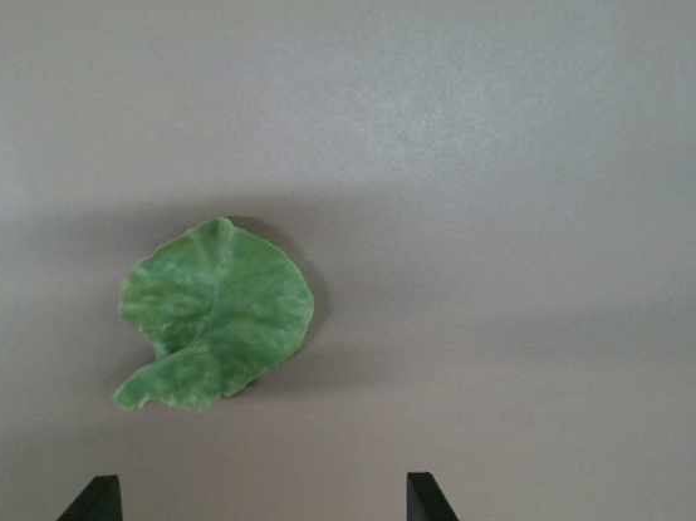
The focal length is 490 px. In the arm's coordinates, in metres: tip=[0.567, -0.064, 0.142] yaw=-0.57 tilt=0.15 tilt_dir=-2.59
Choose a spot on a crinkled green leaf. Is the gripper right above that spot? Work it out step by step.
Crinkled green leaf: pixel (216, 316)
Going straight down, the gripper lands at: (292, 341)
Gap right in the picture ≈ -0.047 m
Gap up in the picture ≈ 0.015 m
Picture right, in the arm's axes = (cos(yaw), sin(yaw)) = (cos(-0.57), sin(-0.57)) = (0.842, -0.540)
Picture up, in the arm's axes = (-sin(yaw), cos(yaw)) = (0.540, 0.842)
Move = gap right × picture right + gap up × picture up = -0.047 × (0.842, -0.540) + 0.015 × (0.540, 0.842) = (-0.031, 0.038) m
Goal = tip + move = (0.567, -0.064) + (-0.031, 0.038) = (0.536, -0.026) m
Distance to move = √((-0.031)² + 0.038²) = 0.049 m
Lined up (within 0.02 m)? 0.049 ≥ 0.02, so no
